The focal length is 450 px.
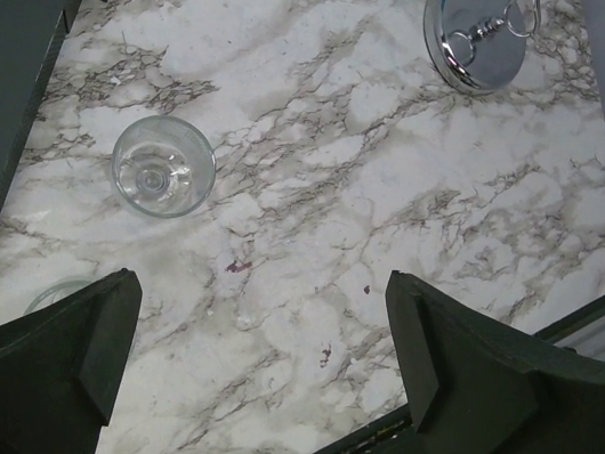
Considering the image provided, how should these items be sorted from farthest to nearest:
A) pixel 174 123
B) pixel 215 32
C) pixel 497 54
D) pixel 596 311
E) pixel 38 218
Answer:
pixel 596 311, pixel 497 54, pixel 215 32, pixel 38 218, pixel 174 123

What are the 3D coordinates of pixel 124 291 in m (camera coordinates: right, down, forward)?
(-0.053, 0.019, 0.131)

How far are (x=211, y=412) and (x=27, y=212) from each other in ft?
0.785

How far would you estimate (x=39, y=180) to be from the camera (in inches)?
14.00

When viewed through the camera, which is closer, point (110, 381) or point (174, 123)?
point (110, 381)

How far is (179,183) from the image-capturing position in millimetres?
394

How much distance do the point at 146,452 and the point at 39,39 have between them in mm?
350

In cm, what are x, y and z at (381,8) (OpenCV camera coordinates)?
(8.8, -24.4, 50.0)

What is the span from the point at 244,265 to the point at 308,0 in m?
0.280

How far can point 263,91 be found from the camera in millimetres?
439

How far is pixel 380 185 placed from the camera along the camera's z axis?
49.6 centimetres

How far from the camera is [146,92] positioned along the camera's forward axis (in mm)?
392

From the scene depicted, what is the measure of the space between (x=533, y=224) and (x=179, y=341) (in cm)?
46.9

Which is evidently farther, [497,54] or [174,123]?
[497,54]

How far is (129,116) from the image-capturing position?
38.6 centimetres

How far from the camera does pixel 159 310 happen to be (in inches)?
15.54

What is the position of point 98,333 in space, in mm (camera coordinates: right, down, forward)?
(-52, 27, 111)

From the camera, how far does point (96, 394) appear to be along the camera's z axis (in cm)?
11.0

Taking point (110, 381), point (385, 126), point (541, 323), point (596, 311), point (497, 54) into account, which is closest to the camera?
point (110, 381)

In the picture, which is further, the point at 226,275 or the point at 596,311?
the point at 596,311

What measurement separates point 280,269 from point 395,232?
0.143m

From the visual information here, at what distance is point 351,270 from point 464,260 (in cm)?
15.7

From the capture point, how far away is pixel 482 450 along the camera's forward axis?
8.2cm
